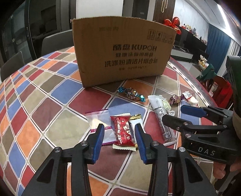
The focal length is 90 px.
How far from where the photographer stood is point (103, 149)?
4.98 inches

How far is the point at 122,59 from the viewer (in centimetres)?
17.2

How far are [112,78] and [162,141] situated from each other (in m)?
0.165

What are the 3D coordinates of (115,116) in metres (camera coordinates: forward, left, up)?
(0.152, 0.007, -0.023)

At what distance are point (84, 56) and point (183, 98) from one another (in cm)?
23.8

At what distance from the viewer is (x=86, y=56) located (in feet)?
0.461

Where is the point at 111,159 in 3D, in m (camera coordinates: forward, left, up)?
(0.118, 0.011, -0.085)

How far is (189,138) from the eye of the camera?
0.068m

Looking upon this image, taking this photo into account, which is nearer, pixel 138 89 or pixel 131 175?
pixel 131 175

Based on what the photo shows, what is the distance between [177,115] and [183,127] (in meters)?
0.094

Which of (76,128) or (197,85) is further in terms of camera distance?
(197,85)

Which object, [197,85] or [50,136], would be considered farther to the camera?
[197,85]

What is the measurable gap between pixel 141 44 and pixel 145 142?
0.567ft

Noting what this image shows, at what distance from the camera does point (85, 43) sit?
0.399ft

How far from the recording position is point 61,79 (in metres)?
0.221

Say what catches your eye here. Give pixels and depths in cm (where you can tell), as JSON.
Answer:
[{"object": "red packet", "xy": [123, 131], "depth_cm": 13.0}, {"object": "grey chair", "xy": [57, 41], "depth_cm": 39.7}, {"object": "cardboard box", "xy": [123, 57], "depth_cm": 17.0}, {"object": "white-and-gold packet", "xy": [135, 122]}, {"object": "clear purple-edged packet", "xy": [99, 120]}]

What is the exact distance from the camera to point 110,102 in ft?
0.603

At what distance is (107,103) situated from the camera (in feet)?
0.596
